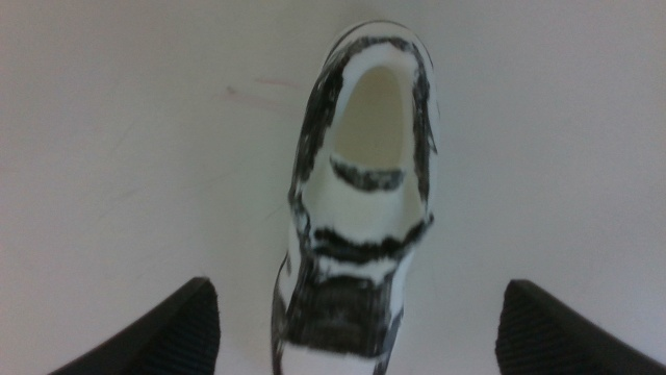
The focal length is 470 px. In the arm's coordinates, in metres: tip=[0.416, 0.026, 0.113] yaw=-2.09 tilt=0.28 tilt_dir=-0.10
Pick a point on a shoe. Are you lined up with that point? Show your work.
Shoe: pixel (357, 277)
Spot straight below the gripper: (368, 261)
Error right in the image ≈ -0.004 m
Error up in the image ≈ -0.007 m
Image right, in the arm's axes = (cos(yaw), sin(yaw)) = (cos(-2.09), sin(-2.09)) = (-0.496, -0.868)
Image up, in the arm's axes = (-sin(yaw), cos(yaw)) = (0.868, -0.496)
Move = error right · image right + error up · image up = -0.004 · (-0.496, -0.868) + (-0.007) · (0.868, -0.496) = (-0.004, 0.007) m
Goal = tip + move = (0.416, 0.026) + (-0.004, 0.007) = (0.412, 0.033) m
Distance to move = √((-0.004)² + 0.007²) = 0.008 m
Lined up (within 0.02 m)? 0.008 < 0.02, so yes
